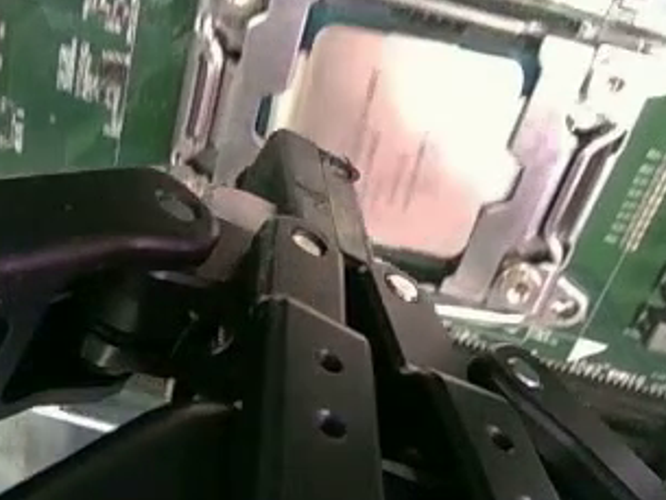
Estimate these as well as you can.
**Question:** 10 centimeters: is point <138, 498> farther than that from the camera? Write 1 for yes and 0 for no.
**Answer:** 0

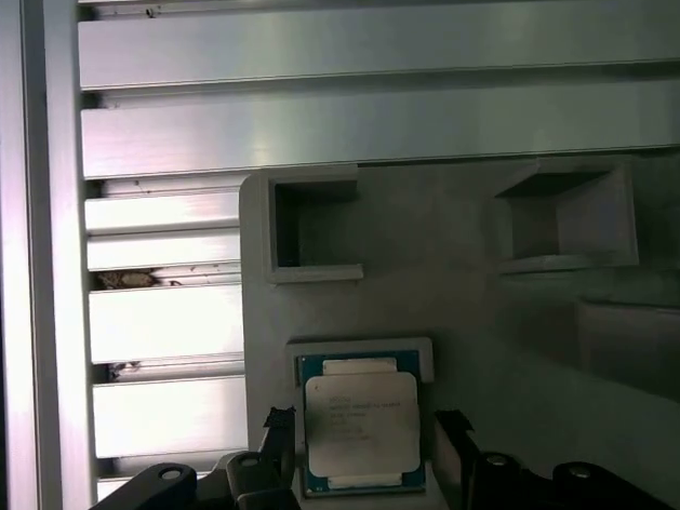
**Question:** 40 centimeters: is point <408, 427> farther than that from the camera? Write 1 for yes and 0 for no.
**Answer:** 0

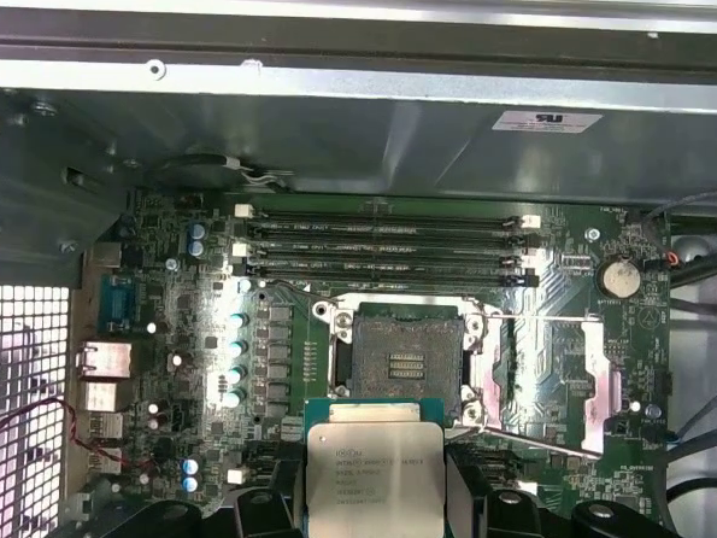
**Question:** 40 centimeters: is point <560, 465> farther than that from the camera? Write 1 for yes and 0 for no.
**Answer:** 0

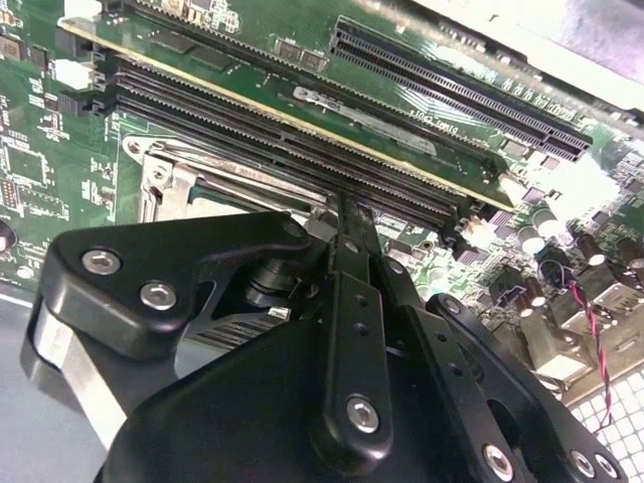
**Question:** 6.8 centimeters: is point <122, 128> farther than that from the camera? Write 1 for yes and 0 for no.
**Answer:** 1

